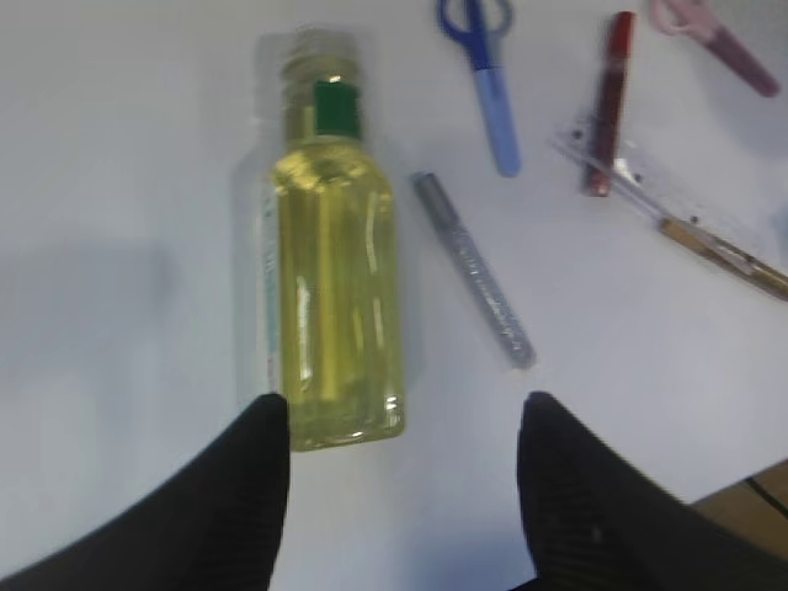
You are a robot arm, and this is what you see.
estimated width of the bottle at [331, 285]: 6.2 centimeters
